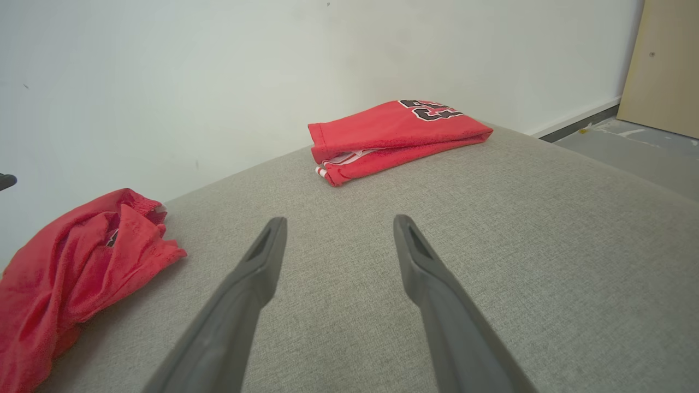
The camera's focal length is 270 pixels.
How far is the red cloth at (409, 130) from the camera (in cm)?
34.4
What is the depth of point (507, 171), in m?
0.260
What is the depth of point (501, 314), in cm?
15.7
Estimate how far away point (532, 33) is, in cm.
64.4
